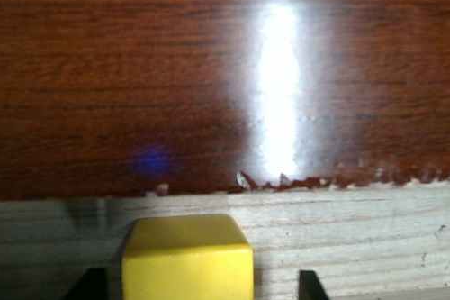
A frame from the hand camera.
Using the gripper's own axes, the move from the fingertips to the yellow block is 1cm to the left, 2cm up and 3cm back.
